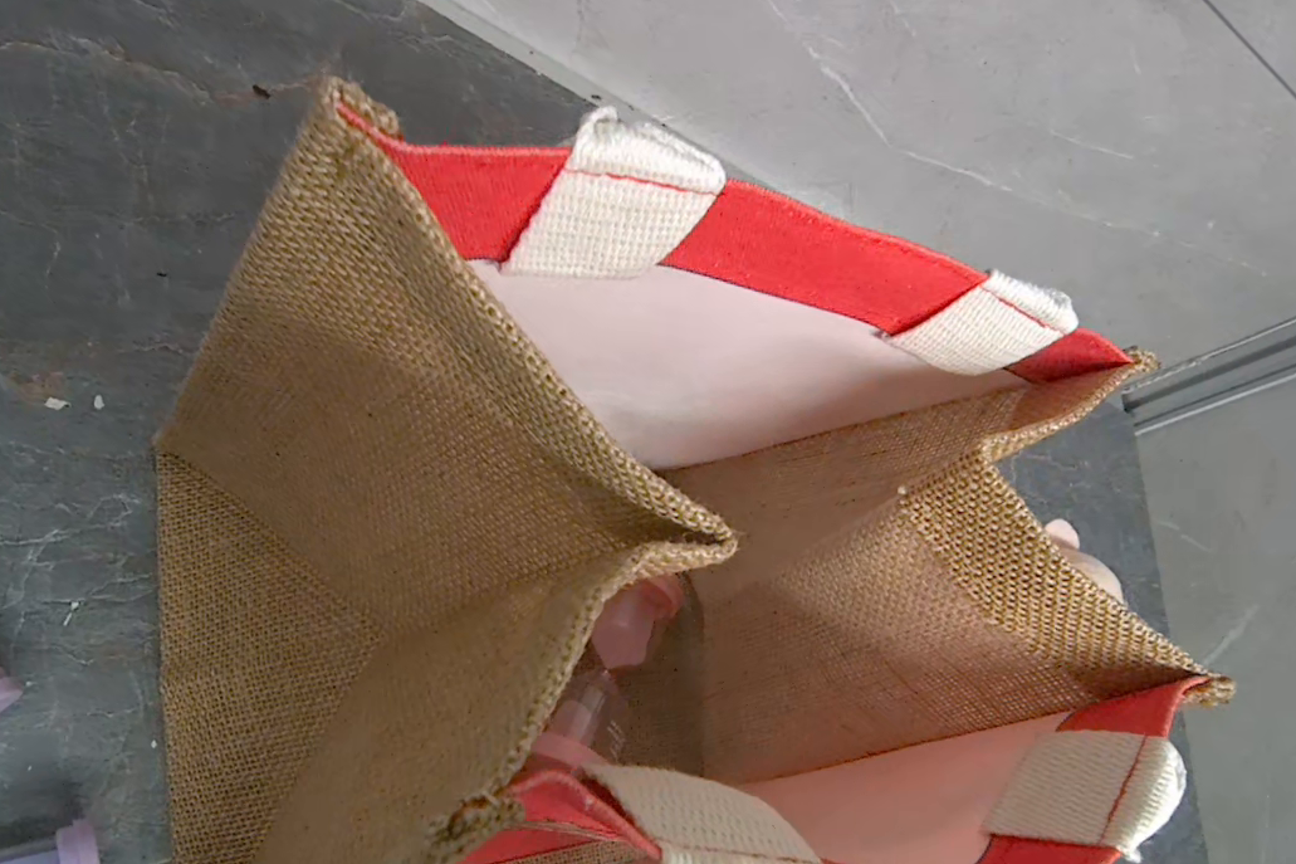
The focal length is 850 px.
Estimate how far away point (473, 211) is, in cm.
16.9
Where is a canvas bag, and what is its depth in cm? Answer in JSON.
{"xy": [505, 331], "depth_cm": 15.6}
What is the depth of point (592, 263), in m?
0.196
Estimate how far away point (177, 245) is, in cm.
35.8
